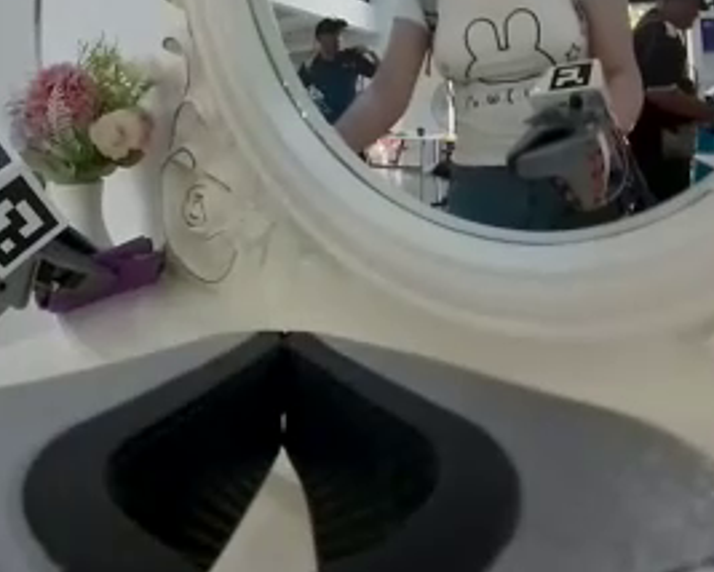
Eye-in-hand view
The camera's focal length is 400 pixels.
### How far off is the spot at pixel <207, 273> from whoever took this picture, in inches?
15 inches

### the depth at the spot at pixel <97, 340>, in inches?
13 inches

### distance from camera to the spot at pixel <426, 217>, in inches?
11 inches

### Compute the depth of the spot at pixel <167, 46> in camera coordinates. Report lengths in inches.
12 inches

